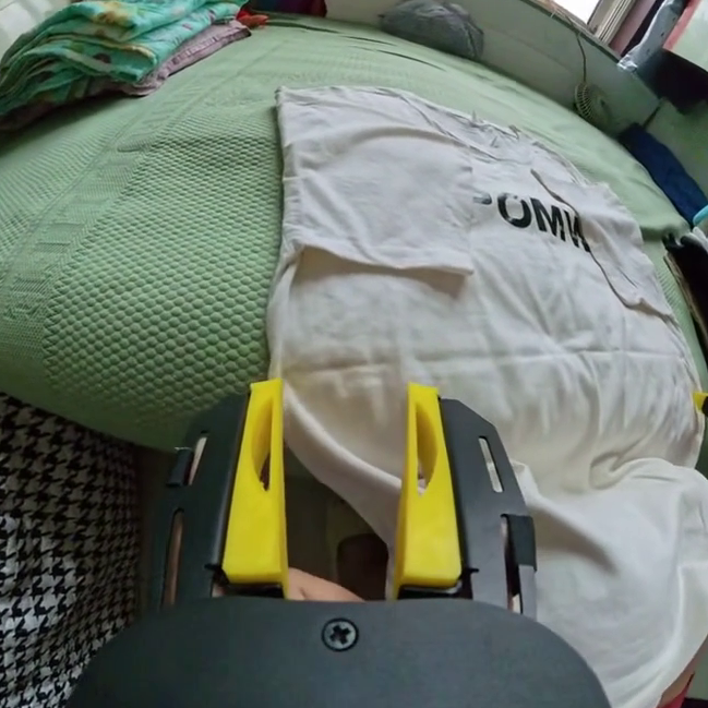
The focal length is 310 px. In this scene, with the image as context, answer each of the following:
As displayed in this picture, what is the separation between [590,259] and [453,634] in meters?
0.40

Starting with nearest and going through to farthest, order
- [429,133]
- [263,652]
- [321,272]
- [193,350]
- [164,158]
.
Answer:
1. [263,652]
2. [193,350]
3. [321,272]
4. [164,158]
5. [429,133]

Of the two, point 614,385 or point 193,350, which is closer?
point 193,350

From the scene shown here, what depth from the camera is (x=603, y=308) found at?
10.04 inches

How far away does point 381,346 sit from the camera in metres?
0.19

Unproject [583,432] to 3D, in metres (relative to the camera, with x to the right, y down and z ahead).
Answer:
(0.190, 0.057, 0.207)

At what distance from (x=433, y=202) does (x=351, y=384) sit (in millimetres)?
179

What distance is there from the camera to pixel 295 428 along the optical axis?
173 mm

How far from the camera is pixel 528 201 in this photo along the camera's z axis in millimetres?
282

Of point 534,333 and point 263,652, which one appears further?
point 534,333

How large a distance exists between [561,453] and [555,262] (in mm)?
182

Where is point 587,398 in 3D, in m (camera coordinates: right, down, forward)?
(0.196, 0.030, 0.212)

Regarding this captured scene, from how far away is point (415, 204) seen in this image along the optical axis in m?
0.24

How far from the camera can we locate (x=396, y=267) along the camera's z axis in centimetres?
21.3

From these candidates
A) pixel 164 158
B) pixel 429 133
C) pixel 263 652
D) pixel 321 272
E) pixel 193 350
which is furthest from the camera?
pixel 429 133

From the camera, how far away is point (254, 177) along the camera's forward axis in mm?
235

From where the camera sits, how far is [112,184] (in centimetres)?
21.0

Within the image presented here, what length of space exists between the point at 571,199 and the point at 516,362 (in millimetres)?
306

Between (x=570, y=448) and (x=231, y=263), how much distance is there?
0.29m

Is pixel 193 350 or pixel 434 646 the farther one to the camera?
pixel 193 350

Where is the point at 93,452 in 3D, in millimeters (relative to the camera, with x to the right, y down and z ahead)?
(-346, 115, 302)

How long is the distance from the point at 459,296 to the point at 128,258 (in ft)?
0.79

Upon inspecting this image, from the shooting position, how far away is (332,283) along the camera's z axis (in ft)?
0.65
